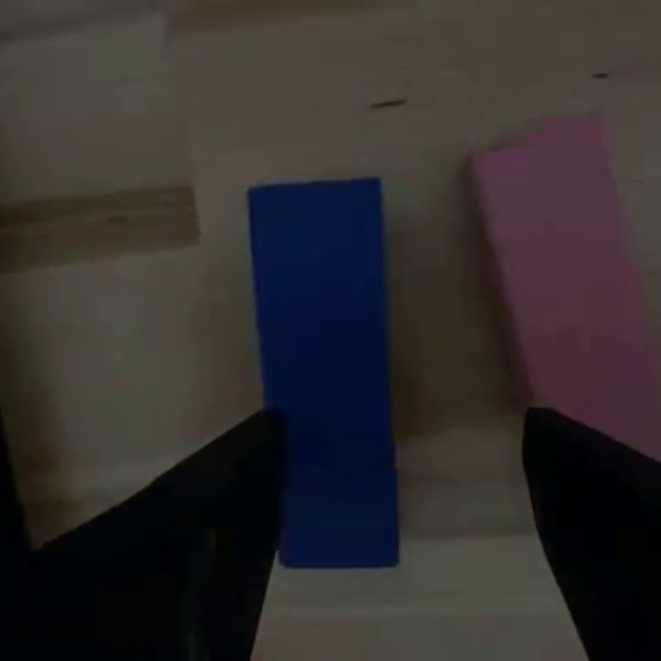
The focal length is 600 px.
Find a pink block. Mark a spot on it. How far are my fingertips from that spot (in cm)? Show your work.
Where the fingertips would meet: at (409, 440), depth ≈ 11.0 cm
Pink block: at (570, 285), depth ≈ 11.2 cm
Ahead = object depth − fingertip depth = 11.2 − 11.0 = 0.2 cm
Right of the fingertips ≈ 3.0 cm
Down from the fingertips ≈ -2.9 cm
Straight-line distance = √(ahead² + right² + down²) = √(0.2² + 3.0² + (-2.9)²) = 4.2 cm
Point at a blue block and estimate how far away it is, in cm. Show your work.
Position in the image: (320, 414)
Opposite edges: (313, 181), (334, 568)
Apparent size = √((334 − 313)² + (568 − 181)²) = 388 px
True size ≈ 7.6 cm
Distance = focal length × true size / apparent size = 600 × 7.6 / 388 = 11.8 cm
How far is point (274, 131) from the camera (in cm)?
12.5
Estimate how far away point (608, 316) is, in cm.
11.2
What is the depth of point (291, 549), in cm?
11.9
